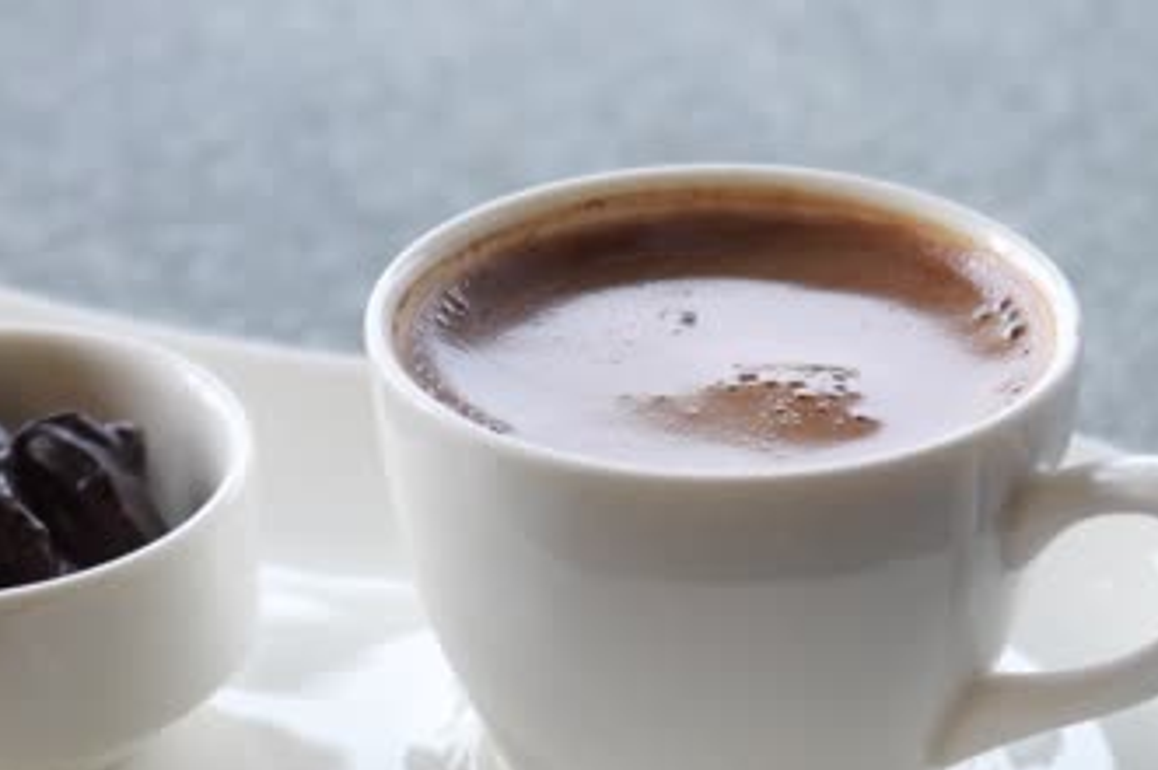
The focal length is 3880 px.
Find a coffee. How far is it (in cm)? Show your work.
Pixel: (725, 330)
Edge pixels: (397, 330), (1047, 330)
Size in pixels = 1047 − 397 = 650 px
True size ≈ 6.2 cm
Distance = focal length × true size ÷ size in pixels = 3880 × 6.2 ÷ 650 = 37.0 cm
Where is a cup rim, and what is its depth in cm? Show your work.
Pixel: (708, 180)
Edge pixels: (365, 313), (1079, 306)
Size in pixels = √((1079 − 365)² + (313 − 306)²) = 714 px
True size ≈ 6.9 cm
Distance = focal length × true size ÷ size in pixels = 3880 × 6.9 ÷ 714 = 37.5 cm
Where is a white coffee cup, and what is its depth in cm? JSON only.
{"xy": [764, 589], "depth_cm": 33.6}
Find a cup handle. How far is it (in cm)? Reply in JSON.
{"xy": [1149, 663], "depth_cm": 35.2}
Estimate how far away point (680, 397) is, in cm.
35.6
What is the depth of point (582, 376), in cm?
36.2
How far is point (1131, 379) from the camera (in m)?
0.484
